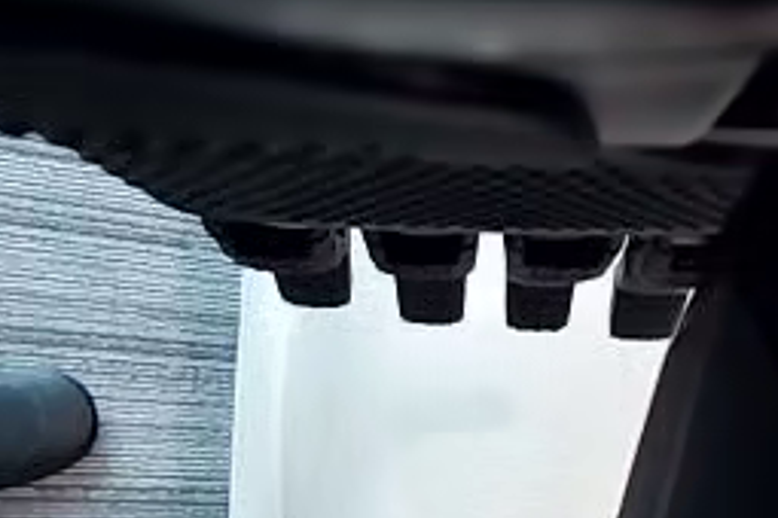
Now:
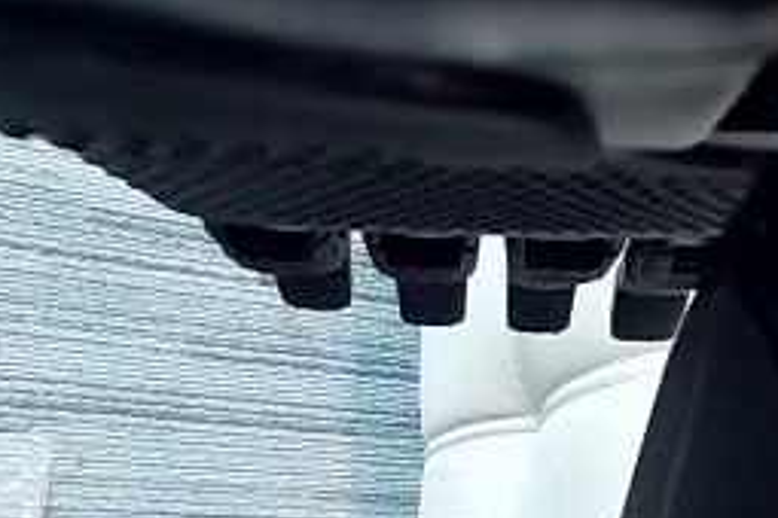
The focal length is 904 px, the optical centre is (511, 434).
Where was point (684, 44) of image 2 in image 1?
on the gripper
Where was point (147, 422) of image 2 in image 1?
out of view
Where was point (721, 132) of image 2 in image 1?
on the gripper
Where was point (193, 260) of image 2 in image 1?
out of view
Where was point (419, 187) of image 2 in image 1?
on the gripper
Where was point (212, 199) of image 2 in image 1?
on the gripper
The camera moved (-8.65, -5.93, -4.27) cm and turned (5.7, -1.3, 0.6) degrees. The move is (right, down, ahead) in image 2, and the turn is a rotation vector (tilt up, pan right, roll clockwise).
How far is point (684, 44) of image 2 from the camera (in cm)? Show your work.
Match in image 1: it moves with the camera, so can't triangulate
Depth ≈ 4.7 cm
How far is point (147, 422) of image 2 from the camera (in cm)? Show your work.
Match in image 1: out of view, so can't triangulate
Depth ≈ 58.3 cm
